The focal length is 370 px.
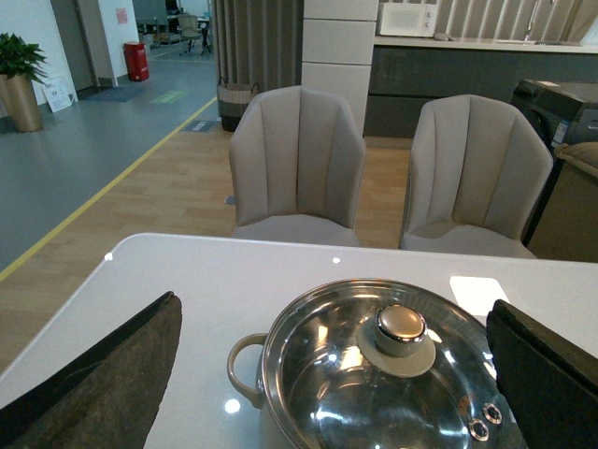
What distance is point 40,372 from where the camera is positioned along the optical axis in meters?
0.507

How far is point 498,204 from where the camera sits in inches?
53.24

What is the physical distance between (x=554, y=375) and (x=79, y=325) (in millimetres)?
655

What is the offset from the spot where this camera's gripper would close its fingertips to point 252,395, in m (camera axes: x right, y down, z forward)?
(-0.051, 0.132, 0.242)

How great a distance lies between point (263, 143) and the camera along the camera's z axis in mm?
1365

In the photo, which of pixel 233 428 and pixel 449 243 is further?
pixel 449 243

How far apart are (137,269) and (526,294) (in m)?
0.726

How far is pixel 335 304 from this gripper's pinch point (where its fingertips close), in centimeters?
34.7

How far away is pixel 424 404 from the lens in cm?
41.9

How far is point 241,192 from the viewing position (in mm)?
1378

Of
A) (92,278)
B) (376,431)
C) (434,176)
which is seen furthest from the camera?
(434,176)

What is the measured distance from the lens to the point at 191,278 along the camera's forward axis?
69.1 cm

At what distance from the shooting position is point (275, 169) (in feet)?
4.639

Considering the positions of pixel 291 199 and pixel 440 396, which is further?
pixel 291 199

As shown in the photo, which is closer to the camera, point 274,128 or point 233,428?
point 233,428

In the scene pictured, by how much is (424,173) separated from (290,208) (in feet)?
1.744

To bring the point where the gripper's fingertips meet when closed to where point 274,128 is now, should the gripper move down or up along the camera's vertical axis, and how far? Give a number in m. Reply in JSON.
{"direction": "up", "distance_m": 0.387}

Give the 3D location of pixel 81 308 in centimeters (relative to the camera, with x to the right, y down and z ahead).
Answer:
(-35.9, 13.0, 61.3)

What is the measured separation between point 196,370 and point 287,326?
7.51 inches

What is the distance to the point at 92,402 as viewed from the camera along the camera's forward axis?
0.209ft

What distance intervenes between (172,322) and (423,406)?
0.408m

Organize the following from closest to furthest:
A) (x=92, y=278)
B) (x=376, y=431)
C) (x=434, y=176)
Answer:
(x=376, y=431) → (x=92, y=278) → (x=434, y=176)

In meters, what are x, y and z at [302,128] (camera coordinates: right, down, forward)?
(0.015, -0.370, 1.363)

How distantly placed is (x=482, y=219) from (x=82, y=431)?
1.537m

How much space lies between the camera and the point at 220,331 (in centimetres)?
58.0

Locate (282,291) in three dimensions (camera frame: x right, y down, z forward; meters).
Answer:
(-0.028, 0.110, 0.668)

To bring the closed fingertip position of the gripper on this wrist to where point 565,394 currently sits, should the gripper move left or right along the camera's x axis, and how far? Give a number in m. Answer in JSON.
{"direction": "right", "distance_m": 0.045}
